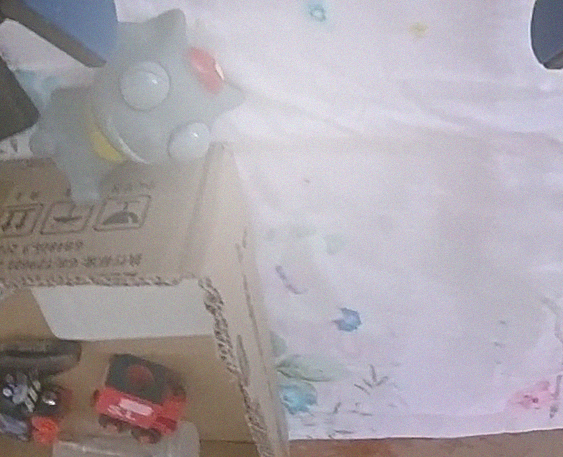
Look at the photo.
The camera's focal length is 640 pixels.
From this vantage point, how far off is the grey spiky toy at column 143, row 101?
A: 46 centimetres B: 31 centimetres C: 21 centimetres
C
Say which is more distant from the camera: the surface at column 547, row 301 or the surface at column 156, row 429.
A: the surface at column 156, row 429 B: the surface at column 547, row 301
A
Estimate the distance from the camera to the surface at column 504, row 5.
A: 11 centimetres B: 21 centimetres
B
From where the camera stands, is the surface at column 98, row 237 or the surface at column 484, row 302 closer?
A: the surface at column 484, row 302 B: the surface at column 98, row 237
B
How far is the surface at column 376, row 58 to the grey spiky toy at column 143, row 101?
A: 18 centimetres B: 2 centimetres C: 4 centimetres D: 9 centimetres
D
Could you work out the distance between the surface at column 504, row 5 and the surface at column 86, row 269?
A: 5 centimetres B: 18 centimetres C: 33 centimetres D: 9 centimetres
B
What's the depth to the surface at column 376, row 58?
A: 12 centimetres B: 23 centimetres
B
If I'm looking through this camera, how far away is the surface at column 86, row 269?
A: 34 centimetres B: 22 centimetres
B
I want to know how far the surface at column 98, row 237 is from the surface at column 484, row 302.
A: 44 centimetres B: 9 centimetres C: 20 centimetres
C
